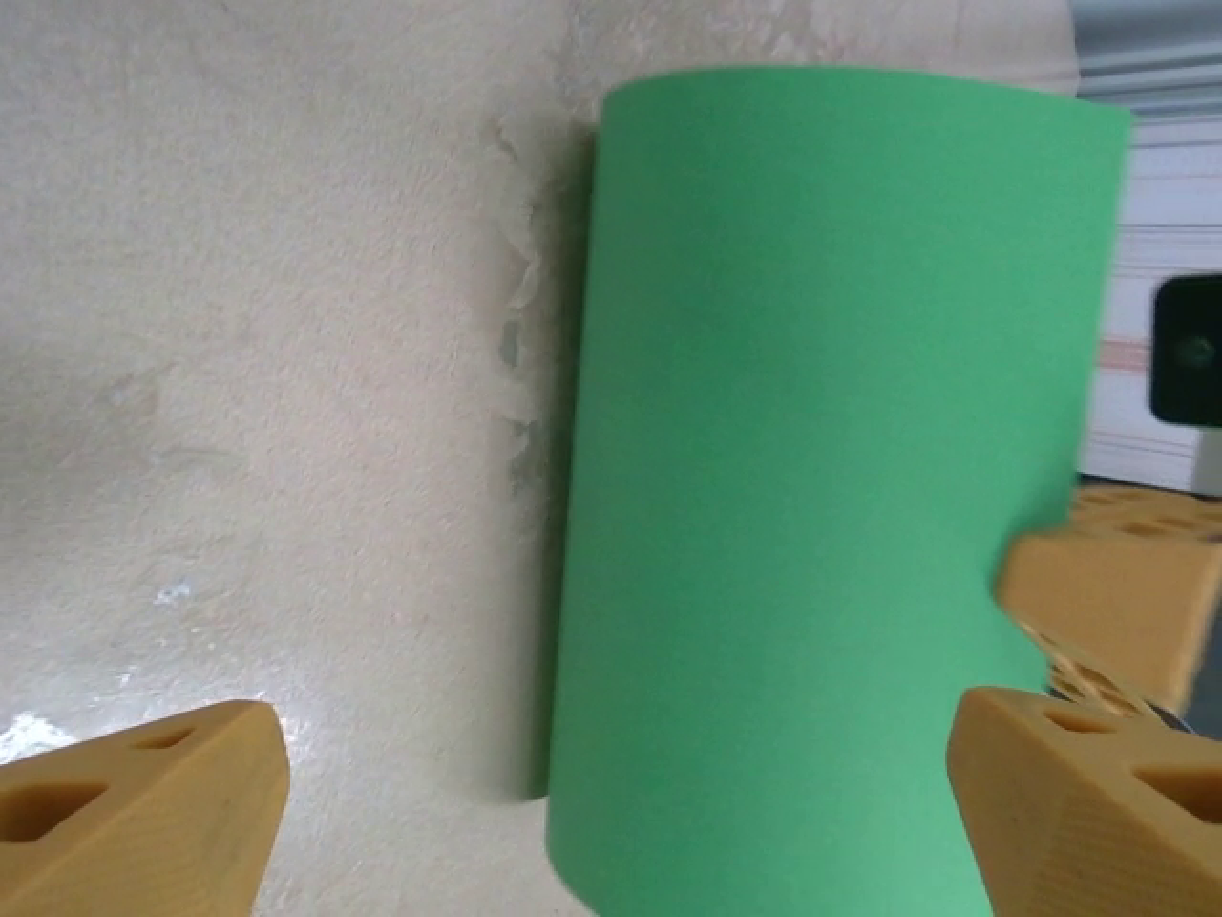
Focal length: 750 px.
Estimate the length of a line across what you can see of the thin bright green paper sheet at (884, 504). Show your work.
Real size ~ 10.9 cm
Edge pixels: (573, 479), (1060, 519)
Apparent size = sqrt((1060 - 573)**2 + (519 - 479)**2) = 489 px
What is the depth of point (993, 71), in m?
0.449
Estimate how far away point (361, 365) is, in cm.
14.9
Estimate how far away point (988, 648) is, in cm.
15.8
